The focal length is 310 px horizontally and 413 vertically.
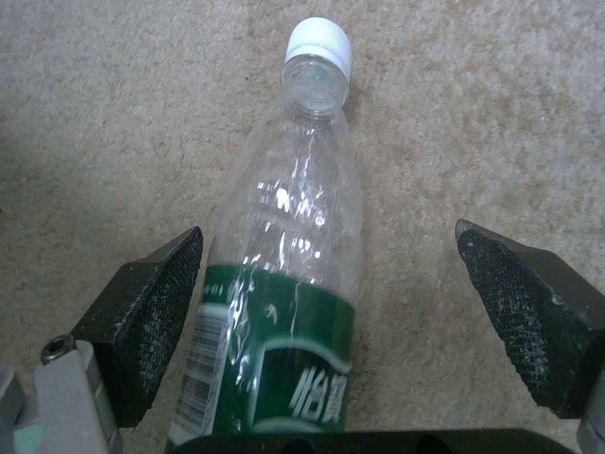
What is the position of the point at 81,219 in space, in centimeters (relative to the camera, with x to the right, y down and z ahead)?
(-12.6, -0.4, 17.3)

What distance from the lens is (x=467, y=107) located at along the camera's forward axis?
15.7 centimetres

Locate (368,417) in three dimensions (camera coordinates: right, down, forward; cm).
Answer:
(3.0, 6.5, 14.0)

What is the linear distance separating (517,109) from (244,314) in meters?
0.154

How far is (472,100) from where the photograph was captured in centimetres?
15.7

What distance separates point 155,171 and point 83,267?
0.183ft

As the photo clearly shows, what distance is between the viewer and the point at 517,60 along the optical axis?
0.157 meters

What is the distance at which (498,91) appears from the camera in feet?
0.512

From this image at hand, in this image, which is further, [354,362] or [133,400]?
[354,362]

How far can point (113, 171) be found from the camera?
175 mm

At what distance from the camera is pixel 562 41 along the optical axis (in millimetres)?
156

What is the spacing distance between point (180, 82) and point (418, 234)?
14.8cm

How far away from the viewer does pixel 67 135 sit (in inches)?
7.17

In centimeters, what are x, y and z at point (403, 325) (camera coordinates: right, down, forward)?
(4.7, 3.5, 14.4)

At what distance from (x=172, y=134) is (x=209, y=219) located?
0.045 m

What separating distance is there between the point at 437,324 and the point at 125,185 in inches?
6.89

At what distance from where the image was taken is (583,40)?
15.5cm

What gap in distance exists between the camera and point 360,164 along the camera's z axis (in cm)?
15.8

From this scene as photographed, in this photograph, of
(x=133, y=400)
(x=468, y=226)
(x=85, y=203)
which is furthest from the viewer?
(x=85, y=203)

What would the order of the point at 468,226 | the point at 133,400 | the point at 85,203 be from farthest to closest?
the point at 85,203, the point at 468,226, the point at 133,400

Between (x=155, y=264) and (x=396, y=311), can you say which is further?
(x=396, y=311)

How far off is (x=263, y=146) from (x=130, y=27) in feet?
0.420
